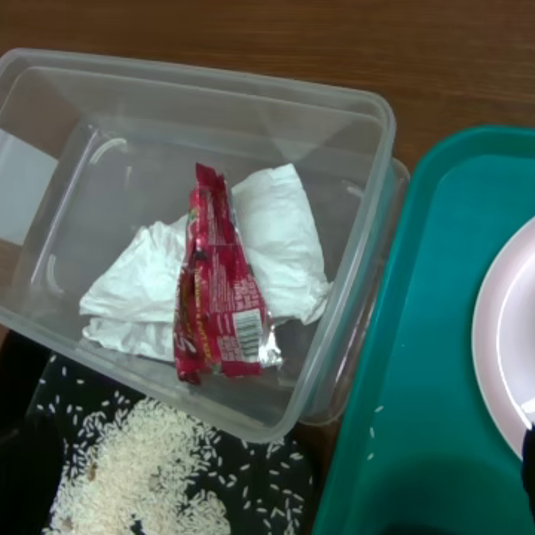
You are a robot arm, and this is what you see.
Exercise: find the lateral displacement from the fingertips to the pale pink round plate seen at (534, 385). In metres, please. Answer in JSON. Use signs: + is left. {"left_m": -0.137}
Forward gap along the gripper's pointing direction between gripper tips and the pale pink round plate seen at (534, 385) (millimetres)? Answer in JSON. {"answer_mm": 147}
